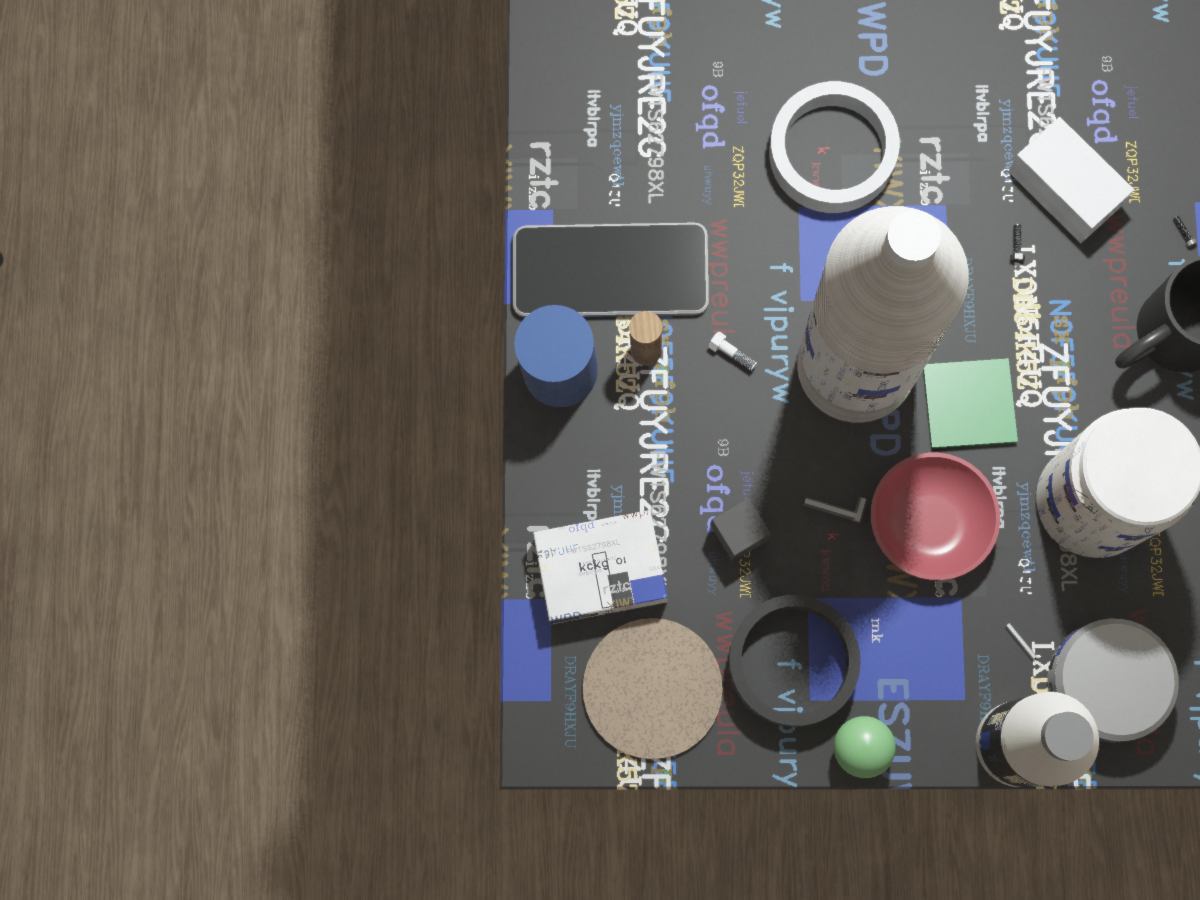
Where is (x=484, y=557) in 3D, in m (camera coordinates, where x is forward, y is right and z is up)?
(2.055, -0.132, -0.123)

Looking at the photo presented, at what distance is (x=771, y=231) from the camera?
53.38 inches

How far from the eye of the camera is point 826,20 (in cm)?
138.7

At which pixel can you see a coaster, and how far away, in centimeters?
(652, 688), 128.9 centimeters

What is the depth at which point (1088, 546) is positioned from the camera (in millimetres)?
1258

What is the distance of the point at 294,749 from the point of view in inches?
79.55

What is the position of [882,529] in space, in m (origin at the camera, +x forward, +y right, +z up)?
(1.295, 0.204, -0.057)

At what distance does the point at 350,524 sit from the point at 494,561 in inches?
6.78

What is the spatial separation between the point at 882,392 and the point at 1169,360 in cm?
23.5

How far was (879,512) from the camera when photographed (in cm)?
129.5

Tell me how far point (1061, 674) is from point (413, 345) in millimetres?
1049

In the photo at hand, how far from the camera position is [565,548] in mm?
1287

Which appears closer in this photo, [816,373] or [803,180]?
[816,373]

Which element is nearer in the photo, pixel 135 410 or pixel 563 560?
pixel 563 560

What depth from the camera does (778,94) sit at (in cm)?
137.7

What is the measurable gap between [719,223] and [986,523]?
30.0cm

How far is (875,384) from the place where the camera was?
1.205m

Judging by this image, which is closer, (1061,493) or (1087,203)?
(1061,493)

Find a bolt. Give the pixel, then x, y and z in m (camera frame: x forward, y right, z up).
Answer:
(1185,231), at (1.339, 0.436, 0.163)
